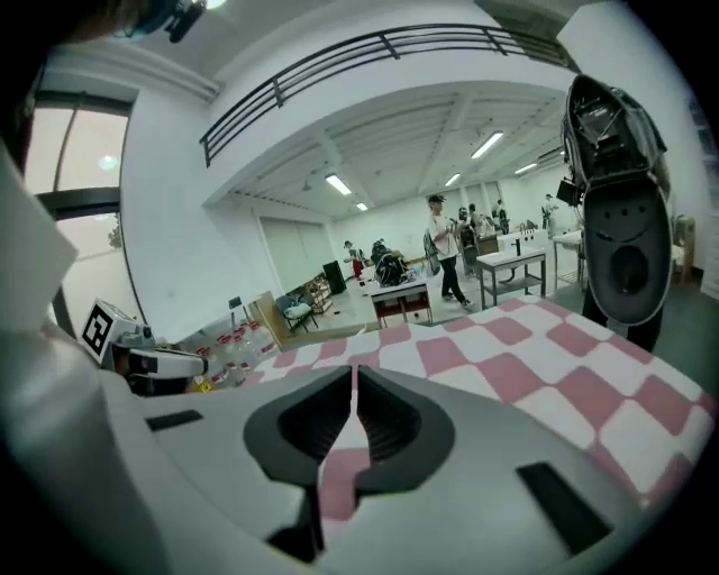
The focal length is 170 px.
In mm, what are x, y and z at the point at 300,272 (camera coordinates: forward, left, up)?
(4582, 1590, 361)

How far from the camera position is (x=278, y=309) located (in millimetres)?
3141

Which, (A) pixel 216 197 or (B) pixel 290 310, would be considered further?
(B) pixel 290 310

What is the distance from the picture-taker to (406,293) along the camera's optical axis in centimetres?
169.6

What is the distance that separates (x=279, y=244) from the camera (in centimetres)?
388.3

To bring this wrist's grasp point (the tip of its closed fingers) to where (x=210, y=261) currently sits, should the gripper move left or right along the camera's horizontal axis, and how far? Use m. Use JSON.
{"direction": "left", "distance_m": 2.175}

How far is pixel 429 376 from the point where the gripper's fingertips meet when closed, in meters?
0.175

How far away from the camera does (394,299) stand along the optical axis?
2.075m

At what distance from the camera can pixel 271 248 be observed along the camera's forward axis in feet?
11.750

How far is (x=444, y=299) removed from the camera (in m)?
2.833

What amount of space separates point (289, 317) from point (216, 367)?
1611 millimetres

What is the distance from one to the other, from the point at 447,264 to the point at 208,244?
11.919 feet

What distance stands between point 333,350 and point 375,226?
17.715 ft

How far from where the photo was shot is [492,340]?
231 mm

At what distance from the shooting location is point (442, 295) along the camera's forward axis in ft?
9.305

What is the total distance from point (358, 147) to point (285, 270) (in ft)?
10.050

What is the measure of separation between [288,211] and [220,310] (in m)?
3.135

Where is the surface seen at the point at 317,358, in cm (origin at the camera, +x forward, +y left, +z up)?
(34.5, 8.7, -15.9)

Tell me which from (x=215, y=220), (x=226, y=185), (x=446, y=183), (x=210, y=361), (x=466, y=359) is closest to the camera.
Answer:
(x=466, y=359)

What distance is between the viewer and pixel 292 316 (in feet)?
9.544

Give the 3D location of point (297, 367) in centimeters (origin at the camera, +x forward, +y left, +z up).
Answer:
(33.0, 12.9, -17.7)

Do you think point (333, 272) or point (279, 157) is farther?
point (333, 272)

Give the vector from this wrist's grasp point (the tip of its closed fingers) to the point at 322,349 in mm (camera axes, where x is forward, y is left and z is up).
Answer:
(269, 73, -97)

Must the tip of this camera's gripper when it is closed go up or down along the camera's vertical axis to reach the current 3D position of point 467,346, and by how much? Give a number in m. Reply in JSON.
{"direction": "down", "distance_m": 0.049}

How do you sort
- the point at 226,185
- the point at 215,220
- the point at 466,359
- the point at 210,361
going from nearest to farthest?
the point at 466,359 < the point at 210,361 < the point at 226,185 < the point at 215,220

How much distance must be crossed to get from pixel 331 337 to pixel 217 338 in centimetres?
148.6

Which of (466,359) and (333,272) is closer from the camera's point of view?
(466,359)
